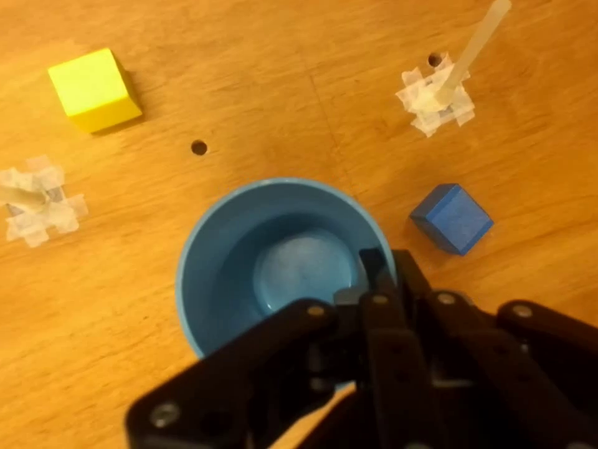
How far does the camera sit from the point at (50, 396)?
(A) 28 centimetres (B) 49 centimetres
A
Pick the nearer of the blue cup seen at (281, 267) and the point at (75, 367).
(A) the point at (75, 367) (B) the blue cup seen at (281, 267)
B
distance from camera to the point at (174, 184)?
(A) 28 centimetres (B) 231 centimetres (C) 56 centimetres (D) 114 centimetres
A
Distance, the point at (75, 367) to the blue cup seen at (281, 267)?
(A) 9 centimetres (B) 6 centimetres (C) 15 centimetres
C
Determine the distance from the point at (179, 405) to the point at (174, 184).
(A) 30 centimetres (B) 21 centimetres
B
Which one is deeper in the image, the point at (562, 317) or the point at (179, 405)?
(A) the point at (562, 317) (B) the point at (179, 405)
A
